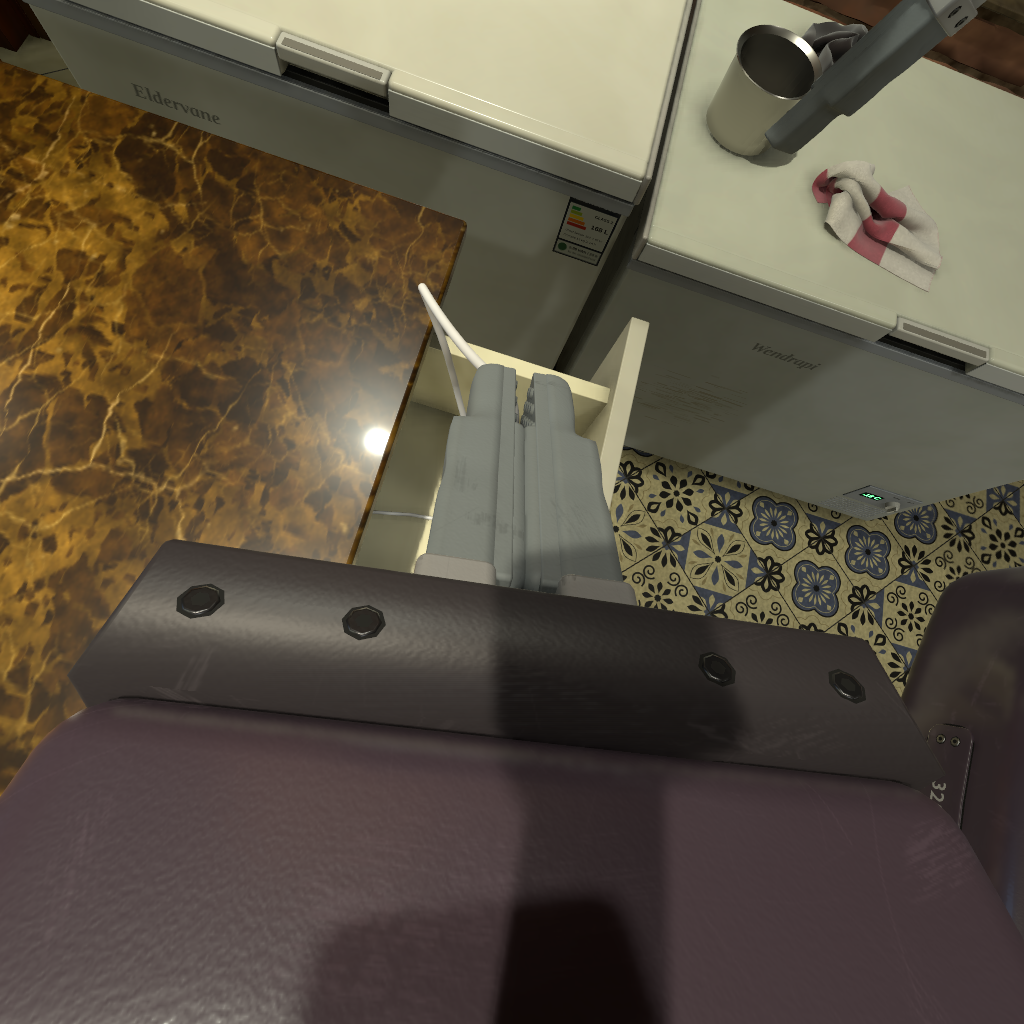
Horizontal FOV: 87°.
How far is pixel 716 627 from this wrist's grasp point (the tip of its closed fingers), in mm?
94

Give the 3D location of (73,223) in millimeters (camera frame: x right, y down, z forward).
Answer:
(-327, -215, 400)

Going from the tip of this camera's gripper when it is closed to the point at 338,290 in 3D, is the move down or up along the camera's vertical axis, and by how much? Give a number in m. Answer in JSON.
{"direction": "up", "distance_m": 0.147}

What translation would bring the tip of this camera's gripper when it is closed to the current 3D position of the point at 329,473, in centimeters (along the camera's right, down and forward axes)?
(-13.3, 0.0, 23.7)

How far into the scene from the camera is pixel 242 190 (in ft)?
1.41

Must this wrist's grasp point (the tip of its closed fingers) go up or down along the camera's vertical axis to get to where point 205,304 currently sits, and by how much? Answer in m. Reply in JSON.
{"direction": "up", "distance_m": 0.128}

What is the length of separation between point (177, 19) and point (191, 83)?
10.3 centimetres

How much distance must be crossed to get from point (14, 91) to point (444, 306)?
72.2cm

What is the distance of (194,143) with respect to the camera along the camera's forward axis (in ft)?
1.41

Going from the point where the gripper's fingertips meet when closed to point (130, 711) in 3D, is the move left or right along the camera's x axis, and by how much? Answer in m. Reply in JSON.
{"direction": "left", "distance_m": 0.036}

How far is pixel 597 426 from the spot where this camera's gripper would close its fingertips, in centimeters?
36.6

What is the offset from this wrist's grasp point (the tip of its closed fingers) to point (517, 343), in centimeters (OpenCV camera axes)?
(1.1, -33.3, 99.7)

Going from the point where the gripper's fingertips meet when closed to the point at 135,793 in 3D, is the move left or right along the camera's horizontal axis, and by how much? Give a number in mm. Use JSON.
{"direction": "left", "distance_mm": 31}

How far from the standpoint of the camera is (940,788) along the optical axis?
0.784 ft

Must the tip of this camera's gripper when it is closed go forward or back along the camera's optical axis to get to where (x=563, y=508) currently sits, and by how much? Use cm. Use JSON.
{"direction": "back", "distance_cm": 5.2}

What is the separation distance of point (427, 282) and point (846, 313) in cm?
69.1

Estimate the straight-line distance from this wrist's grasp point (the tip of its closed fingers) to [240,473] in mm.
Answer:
297

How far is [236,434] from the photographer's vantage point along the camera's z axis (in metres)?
0.38

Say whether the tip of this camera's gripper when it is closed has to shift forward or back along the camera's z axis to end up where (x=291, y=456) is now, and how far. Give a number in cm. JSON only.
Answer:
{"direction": "forward", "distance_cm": 23.5}

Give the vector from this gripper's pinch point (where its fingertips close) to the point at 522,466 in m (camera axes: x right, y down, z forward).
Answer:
(0.001, 0.018, -0.041)
